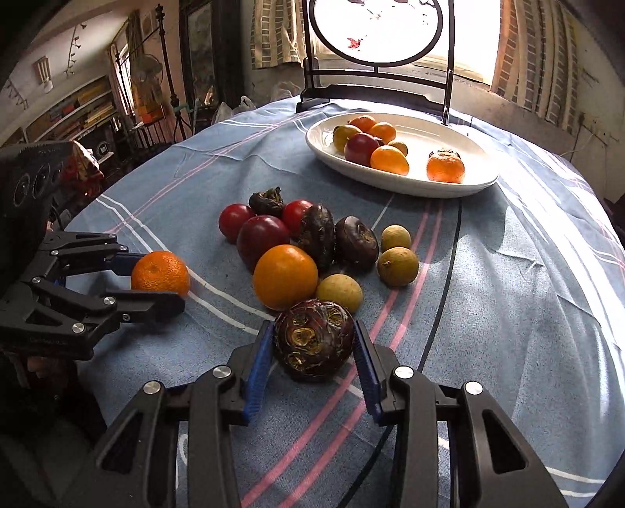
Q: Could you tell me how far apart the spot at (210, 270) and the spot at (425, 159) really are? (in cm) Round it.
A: approximately 29 cm
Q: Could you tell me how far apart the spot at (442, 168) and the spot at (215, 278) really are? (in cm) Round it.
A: approximately 23 cm
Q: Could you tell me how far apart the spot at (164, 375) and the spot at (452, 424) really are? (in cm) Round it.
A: approximately 14 cm
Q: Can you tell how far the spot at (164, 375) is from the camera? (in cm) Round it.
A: approximately 10 cm
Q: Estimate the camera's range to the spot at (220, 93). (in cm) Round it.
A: approximately 123 cm
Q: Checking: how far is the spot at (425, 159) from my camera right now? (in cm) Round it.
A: approximately 28 cm
